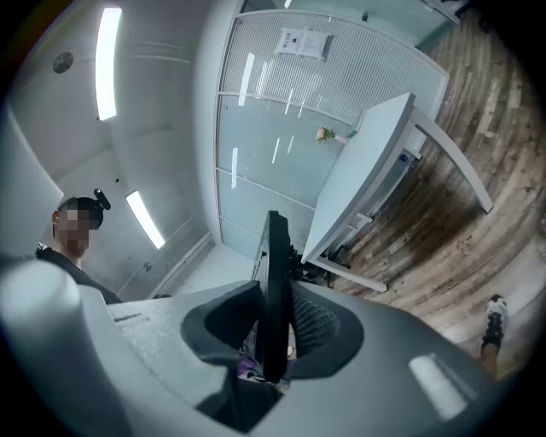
* **depth gap pixel (234, 206) vs the desk at pixel (371, 166):** 1.96 meters
* **pixel (200, 179) camera distance:** 2.28 meters
* **lens-to-pixel (380, 214) distance:** 1.25 meters
* **pixel (341, 195) z distance from camera:** 0.65 meters
* **pixel (182, 283)/pixel (292, 229) closer to camera:** Pixel (292, 229)
